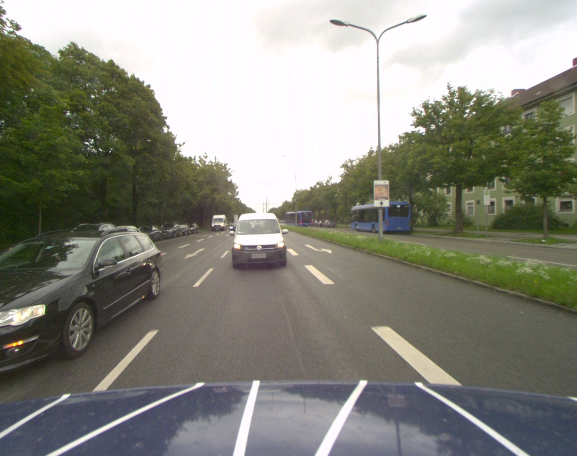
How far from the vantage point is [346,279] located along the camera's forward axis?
28.4 ft

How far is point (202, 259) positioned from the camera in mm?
13743

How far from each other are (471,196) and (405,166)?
18845 mm

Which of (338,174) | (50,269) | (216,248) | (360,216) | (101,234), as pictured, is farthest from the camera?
(338,174)

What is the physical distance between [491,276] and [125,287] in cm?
725

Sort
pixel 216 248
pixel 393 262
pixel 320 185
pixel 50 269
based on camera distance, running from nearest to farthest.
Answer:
pixel 50 269, pixel 393 262, pixel 216 248, pixel 320 185

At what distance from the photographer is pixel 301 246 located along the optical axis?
736 inches

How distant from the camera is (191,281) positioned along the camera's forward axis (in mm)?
8694

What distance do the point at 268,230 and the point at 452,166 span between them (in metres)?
17.7

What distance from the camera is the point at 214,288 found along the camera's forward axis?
7.65 m

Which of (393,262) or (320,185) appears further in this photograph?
(320,185)

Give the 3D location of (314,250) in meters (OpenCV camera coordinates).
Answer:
(1.20, 1.13, 15.79)

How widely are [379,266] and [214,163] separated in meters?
54.2

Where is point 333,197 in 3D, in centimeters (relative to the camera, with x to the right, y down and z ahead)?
(884, -629, 6579)

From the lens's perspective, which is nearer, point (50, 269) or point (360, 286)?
point (50, 269)

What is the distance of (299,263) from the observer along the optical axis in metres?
11.8

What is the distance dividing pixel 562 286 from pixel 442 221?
41.9m

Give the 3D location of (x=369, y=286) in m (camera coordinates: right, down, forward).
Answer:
(1.88, 1.37, 7.75)

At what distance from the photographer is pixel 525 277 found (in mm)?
6321

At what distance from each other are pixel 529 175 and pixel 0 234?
3238 cm

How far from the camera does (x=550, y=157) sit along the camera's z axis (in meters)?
18.4

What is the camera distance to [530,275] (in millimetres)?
6684

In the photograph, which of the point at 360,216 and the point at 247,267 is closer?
the point at 247,267
